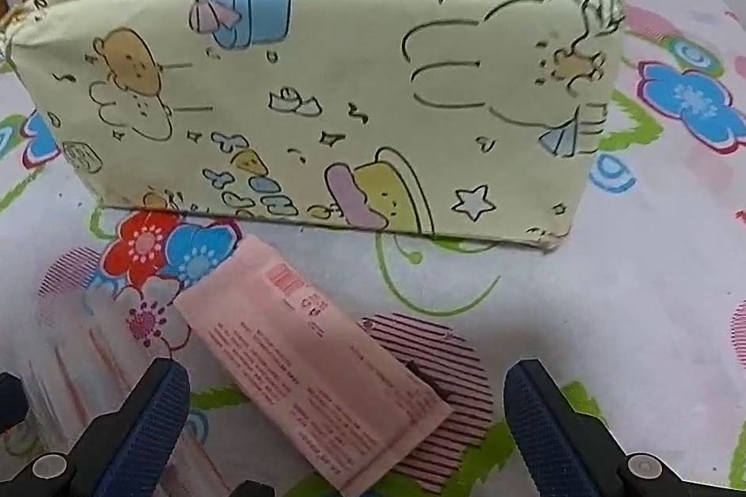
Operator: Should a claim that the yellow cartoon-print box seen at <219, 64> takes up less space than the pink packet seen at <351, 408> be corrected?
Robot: Yes
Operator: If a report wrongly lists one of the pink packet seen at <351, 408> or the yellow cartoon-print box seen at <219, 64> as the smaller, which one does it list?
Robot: The yellow cartoon-print box
